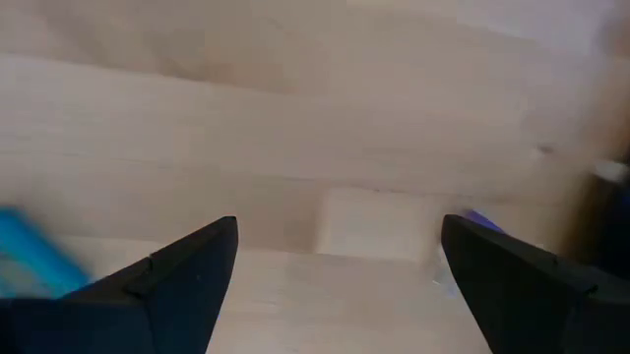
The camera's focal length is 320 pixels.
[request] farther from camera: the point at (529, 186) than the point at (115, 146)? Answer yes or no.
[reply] yes
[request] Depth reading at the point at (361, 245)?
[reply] 7.9 inches
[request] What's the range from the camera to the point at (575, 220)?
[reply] 8.4 inches
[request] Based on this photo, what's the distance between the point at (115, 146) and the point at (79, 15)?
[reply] 2.5 inches
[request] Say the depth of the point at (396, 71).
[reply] 6.7 inches
